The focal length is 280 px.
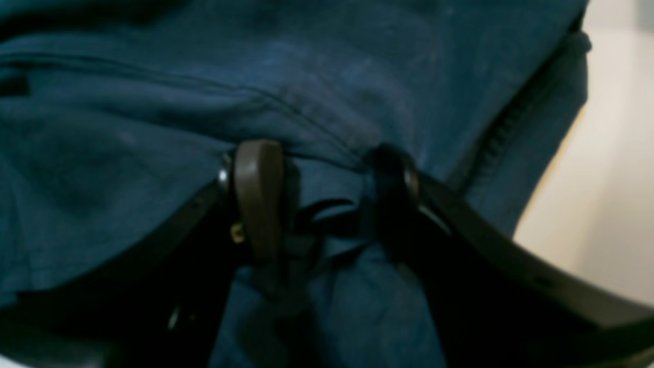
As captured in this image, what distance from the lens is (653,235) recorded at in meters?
0.117

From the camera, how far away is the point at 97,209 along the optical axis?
10.4 centimetres

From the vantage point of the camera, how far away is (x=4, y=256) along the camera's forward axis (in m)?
0.101

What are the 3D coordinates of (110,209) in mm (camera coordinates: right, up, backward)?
(-81, -9, -104)

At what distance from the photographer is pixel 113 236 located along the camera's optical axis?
0.338ft

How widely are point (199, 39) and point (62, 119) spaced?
0.184 feet

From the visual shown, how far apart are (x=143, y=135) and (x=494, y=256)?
4.61 inches

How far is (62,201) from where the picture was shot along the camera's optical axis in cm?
10.3

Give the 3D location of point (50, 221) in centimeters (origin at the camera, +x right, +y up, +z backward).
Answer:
(-10.3, -1.4, -10.2)

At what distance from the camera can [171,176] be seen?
106 millimetres

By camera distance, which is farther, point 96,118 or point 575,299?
point 96,118

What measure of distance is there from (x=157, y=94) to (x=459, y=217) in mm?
107

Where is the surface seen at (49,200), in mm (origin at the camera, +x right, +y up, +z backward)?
(-104, -6, -103)

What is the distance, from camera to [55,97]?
0.329 ft

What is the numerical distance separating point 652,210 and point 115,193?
0.219 m

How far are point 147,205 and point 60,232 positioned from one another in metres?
0.033

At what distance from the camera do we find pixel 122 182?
0.342 ft

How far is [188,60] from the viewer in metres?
0.103

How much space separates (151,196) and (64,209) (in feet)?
0.106
